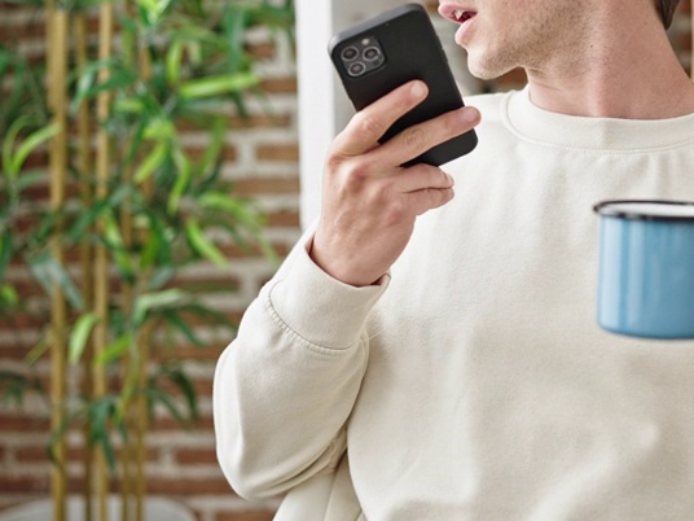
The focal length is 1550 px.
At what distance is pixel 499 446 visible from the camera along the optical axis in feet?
4.47

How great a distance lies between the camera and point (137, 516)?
8.83 ft

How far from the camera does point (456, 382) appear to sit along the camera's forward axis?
1390 mm

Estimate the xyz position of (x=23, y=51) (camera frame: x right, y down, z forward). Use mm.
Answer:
(-590, -384, 2877)

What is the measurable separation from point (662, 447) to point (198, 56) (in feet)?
4.80

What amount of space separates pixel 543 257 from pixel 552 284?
1.1 inches

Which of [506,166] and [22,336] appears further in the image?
[22,336]

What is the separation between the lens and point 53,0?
2.56 meters

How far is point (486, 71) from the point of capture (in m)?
1.40

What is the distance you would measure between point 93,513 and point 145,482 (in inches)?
4.8

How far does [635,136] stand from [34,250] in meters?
1.56

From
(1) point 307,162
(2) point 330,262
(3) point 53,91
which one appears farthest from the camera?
(3) point 53,91

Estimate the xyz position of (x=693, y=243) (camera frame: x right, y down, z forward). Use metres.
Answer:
(0.22, -0.01, 0.96)

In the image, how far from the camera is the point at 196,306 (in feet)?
8.48

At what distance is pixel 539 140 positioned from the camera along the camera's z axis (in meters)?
1.47

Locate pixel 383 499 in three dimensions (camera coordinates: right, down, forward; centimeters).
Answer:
(3, 21, 140)

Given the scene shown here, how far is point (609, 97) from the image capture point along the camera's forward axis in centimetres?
145

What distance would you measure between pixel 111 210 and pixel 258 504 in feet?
2.11

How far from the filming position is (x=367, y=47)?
123 centimetres

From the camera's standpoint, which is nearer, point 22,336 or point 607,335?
point 607,335

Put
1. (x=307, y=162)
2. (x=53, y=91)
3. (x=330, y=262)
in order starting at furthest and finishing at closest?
(x=53, y=91), (x=307, y=162), (x=330, y=262)

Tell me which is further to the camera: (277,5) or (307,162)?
(277,5)

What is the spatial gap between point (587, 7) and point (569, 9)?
0.8 inches
